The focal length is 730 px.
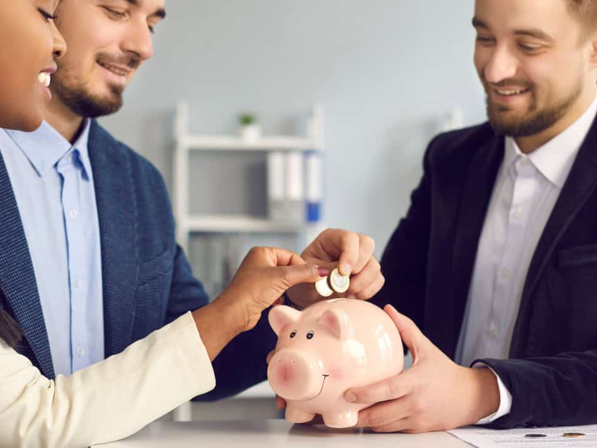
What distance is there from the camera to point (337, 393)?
3.60ft

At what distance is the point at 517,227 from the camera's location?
1.63 meters

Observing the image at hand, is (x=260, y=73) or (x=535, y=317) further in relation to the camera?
(x=260, y=73)

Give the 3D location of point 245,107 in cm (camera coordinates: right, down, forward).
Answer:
(-31, -69, 434)

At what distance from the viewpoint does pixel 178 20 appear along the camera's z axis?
4257mm

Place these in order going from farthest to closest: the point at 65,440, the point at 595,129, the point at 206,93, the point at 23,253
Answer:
the point at 206,93
the point at 595,129
the point at 23,253
the point at 65,440

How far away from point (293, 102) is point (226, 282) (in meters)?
1.17

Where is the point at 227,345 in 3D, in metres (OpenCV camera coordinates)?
(-0.16, 0.27, 1.59)

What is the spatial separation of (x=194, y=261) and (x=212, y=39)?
1318 mm

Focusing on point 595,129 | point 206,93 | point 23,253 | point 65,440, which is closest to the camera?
point 65,440

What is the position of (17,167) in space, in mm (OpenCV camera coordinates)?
(-594, -119, 1517)

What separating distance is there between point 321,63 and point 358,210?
913 millimetres

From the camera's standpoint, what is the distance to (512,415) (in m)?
1.17

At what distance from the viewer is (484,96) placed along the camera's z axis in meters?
4.34

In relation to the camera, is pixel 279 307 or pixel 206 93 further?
pixel 206 93

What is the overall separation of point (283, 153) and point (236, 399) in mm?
1420

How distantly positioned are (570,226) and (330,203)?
2909 millimetres

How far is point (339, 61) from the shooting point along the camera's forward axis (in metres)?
4.41

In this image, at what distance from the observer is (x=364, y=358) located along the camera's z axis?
1108 millimetres

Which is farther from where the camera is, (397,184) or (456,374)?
(397,184)

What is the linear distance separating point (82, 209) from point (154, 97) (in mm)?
2805

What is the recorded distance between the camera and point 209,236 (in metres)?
4.14

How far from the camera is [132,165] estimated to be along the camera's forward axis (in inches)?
68.7
